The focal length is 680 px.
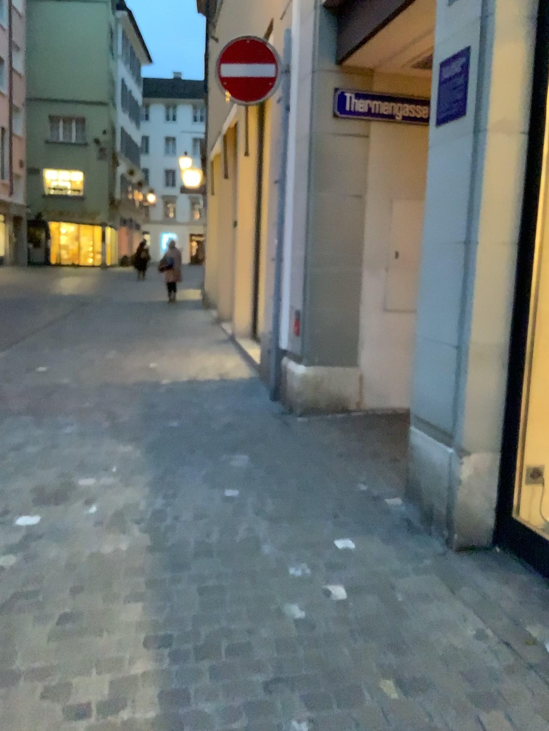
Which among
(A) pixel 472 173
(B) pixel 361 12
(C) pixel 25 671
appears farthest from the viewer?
(B) pixel 361 12

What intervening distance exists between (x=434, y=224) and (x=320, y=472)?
165 cm

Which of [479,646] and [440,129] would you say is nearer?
[479,646]

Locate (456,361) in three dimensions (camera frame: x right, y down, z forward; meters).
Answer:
(0.80, -0.02, 2.99)

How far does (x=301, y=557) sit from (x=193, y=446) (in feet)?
5.58

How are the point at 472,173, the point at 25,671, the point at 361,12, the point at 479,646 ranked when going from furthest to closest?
1. the point at 361,12
2. the point at 472,173
3. the point at 479,646
4. the point at 25,671

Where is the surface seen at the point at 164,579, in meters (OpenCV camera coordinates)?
(-0.42, 0.83, 2.67)

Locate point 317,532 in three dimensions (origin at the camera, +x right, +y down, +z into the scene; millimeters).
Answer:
(196, 765, 3147)

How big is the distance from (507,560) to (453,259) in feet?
4.29

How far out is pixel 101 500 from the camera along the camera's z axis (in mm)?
3495

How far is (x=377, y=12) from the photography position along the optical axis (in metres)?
4.03

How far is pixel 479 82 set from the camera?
2722 mm

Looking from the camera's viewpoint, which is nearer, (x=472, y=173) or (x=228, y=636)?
(x=228, y=636)

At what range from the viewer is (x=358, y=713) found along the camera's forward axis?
1.92 meters

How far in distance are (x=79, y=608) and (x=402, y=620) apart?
45.0 inches

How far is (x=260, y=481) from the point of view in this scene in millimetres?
3818

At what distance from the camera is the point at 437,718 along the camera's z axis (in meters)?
1.90

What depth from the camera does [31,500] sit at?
349 centimetres

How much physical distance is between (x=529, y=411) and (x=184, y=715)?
186cm

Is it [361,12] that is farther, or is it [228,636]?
[361,12]

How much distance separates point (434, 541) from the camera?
3060mm

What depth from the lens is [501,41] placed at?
2.64 meters

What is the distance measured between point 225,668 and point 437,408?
60.3 inches
